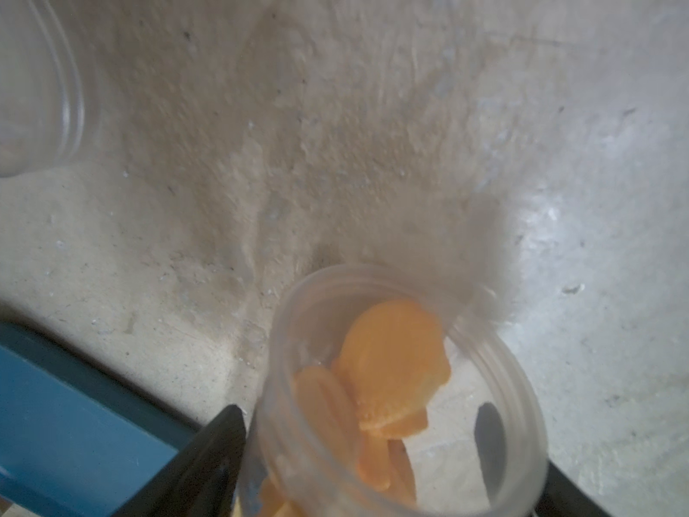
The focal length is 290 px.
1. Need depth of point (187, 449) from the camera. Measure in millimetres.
75 millimetres
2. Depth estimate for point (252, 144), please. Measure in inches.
3.5 inches
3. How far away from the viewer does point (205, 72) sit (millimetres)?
82 millimetres
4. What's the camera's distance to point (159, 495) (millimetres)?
62 millimetres
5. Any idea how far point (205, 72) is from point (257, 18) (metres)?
0.020 metres
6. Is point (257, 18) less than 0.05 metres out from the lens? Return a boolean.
False
